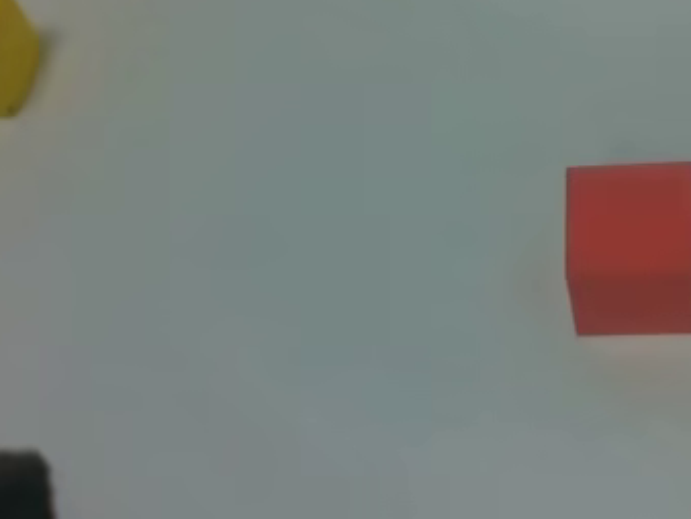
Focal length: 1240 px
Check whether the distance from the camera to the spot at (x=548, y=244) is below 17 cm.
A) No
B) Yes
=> A
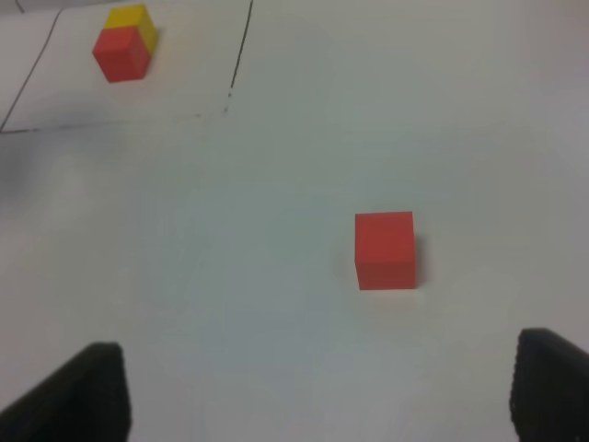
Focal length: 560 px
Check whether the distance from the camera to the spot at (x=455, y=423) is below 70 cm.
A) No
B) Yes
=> B
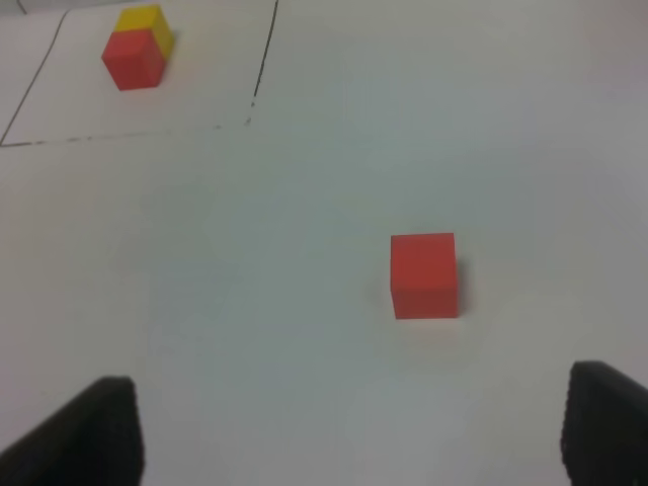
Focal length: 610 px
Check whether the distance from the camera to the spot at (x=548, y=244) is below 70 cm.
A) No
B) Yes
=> B
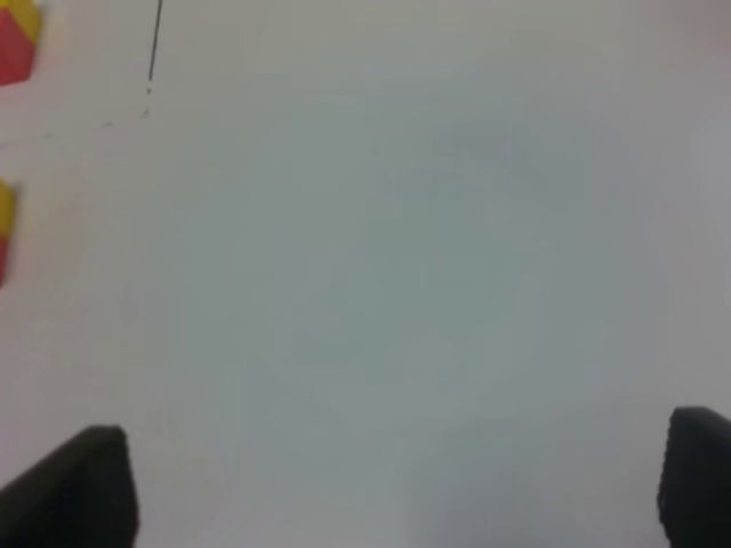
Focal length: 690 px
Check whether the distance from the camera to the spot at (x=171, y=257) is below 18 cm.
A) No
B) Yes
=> A
